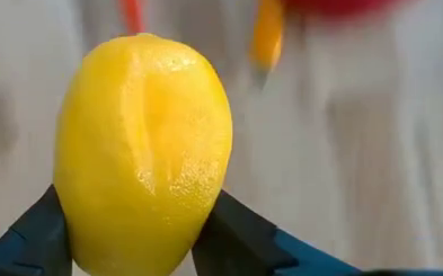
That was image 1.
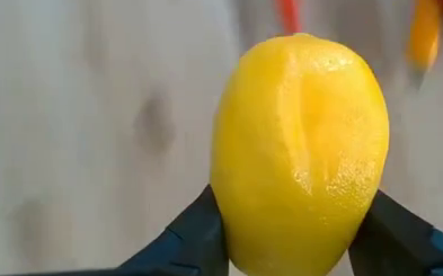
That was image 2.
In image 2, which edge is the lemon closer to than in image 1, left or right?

right

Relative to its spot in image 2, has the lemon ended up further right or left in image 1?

left

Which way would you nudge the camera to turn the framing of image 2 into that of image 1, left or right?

right

